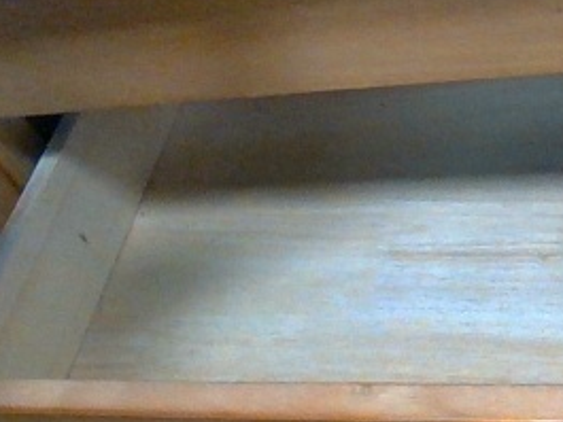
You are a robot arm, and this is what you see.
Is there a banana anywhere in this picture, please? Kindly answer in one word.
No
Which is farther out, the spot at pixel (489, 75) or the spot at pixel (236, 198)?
The spot at pixel (236, 198).
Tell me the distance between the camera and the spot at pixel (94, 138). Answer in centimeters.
Approximately 48.2 centimeters.
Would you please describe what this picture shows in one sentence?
The picture looks down into an empty, pulled-out wooden drawer with a pale interior and an orange-brown front edge, with a wooden ledge above it.
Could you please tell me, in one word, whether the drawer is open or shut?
Open
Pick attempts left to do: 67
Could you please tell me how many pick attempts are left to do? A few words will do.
67 pick attempts
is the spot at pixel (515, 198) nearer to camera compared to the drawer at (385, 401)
Nope.
